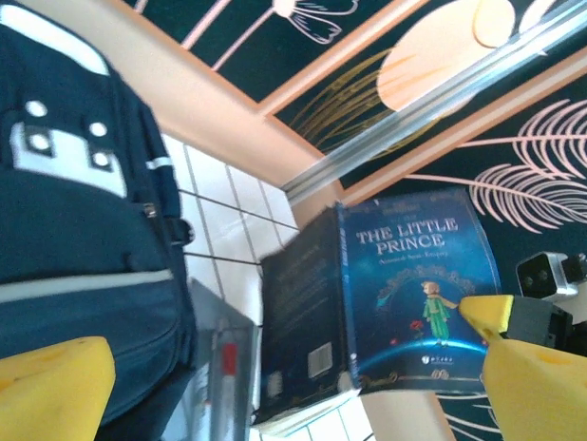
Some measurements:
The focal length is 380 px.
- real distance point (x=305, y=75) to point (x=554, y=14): 46.0 centimeters.
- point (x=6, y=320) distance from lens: 21.8 centimeters.
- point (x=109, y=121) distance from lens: 40.0 centimeters.
